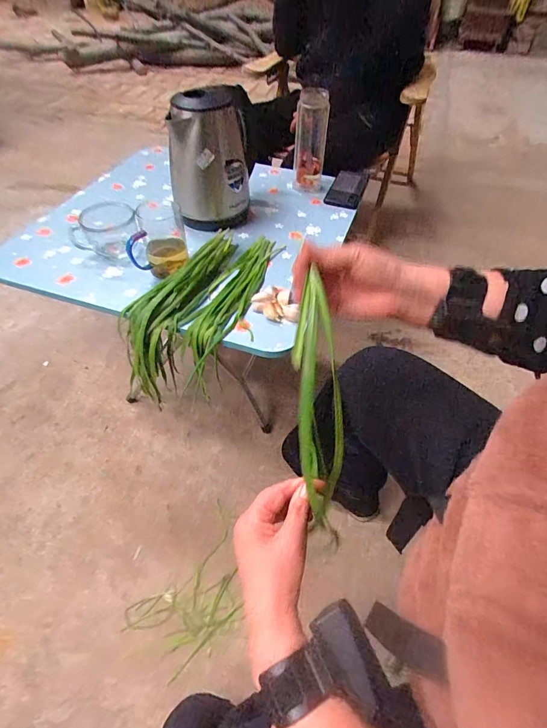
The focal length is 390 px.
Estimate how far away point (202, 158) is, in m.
0.671
